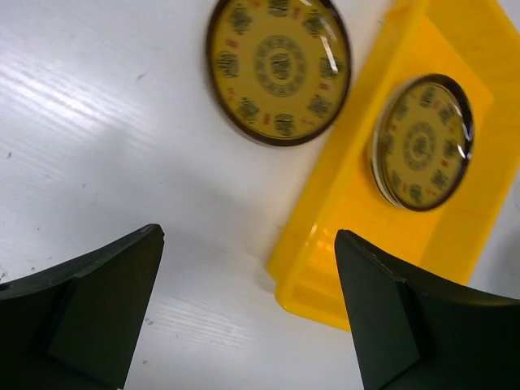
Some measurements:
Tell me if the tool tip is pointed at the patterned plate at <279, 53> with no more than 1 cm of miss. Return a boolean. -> False
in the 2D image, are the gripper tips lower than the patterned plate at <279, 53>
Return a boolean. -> True
